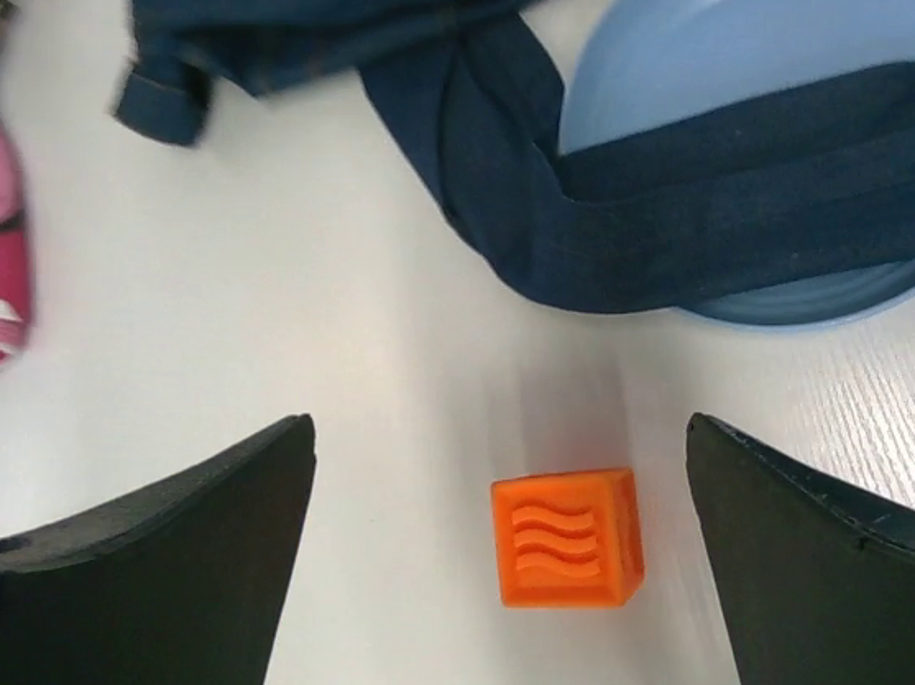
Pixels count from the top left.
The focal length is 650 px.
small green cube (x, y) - not in this picture
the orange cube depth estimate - 27 centimeters
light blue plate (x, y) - 776,33
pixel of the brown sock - no brown sock visible
